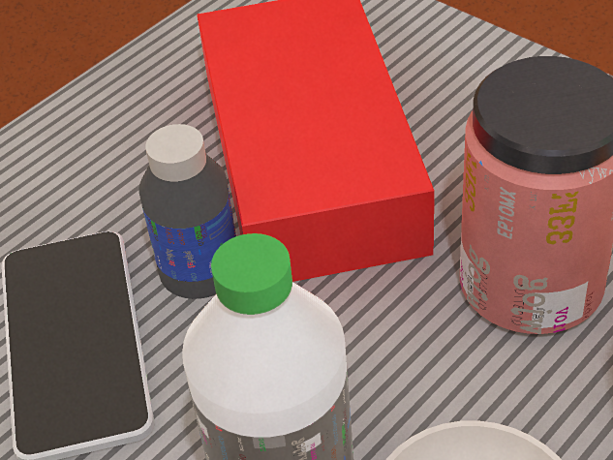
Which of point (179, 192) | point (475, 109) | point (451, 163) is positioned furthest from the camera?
point (451, 163)

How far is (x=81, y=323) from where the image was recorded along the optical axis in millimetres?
631

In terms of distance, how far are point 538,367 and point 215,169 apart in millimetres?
198

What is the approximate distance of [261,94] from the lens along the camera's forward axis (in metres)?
0.686

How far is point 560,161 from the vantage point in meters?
0.522

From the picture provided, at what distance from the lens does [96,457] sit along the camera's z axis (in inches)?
22.85

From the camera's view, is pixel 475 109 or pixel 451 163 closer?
pixel 475 109

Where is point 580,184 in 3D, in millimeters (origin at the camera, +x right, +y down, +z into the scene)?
(126, -21, 531)

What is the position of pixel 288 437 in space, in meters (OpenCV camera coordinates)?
(-0.007, 0.084, 0.465)

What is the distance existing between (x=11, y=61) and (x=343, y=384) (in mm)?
1866

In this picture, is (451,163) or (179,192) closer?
(179,192)

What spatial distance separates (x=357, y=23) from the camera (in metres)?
0.728

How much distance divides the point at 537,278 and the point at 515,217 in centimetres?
4.3

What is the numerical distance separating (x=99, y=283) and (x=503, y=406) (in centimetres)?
23.4

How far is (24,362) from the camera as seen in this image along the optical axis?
0.615 meters

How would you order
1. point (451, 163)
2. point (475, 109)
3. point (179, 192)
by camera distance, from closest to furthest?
point (475, 109) → point (179, 192) → point (451, 163)

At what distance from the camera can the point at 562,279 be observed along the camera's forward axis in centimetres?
57.7

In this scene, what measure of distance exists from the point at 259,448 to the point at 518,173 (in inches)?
6.98

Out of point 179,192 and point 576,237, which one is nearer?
point 576,237

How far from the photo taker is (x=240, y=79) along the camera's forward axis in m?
0.697

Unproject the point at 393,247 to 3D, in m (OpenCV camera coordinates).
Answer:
(0.049, 0.010, 0.647)

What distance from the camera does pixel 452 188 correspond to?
0.696 metres

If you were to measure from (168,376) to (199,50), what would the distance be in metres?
0.282
